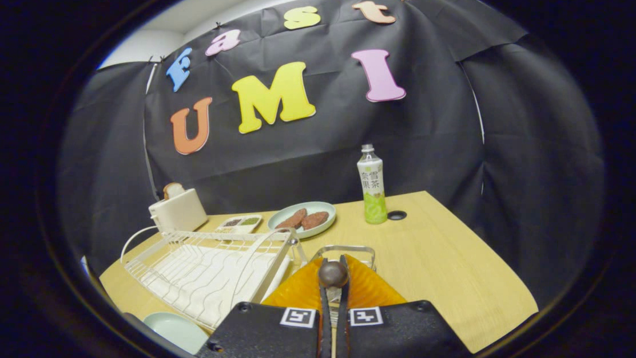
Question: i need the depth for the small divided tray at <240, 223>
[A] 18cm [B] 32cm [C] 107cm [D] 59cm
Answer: D

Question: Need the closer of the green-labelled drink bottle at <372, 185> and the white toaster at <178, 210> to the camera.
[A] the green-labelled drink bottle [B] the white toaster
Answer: A

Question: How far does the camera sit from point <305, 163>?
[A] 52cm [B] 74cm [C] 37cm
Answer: B

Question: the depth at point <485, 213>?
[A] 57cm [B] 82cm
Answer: A

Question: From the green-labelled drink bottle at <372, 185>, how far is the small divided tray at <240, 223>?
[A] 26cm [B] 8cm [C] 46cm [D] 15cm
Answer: C

